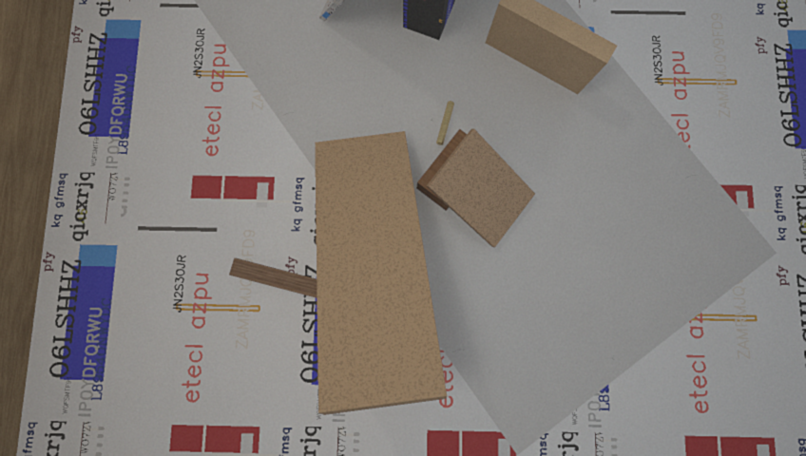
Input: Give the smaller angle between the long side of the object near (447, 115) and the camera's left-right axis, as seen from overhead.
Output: 74 degrees
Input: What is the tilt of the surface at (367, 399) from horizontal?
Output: 22 degrees
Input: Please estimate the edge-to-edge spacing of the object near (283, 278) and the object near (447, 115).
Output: 188 mm
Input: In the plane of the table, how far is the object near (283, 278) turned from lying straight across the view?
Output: 14 degrees
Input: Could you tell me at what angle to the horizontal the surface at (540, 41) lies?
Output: 90 degrees
